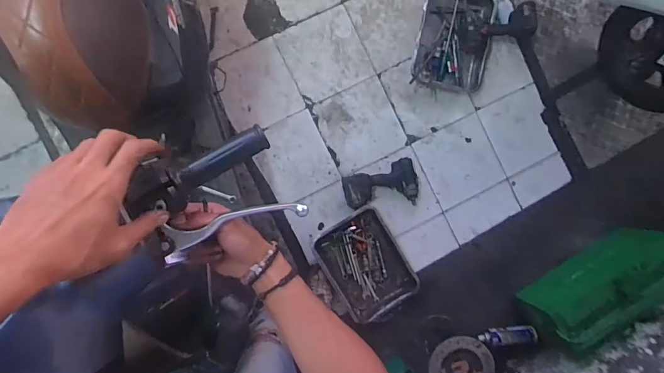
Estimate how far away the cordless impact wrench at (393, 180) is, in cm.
148.9
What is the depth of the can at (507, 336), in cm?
155.8
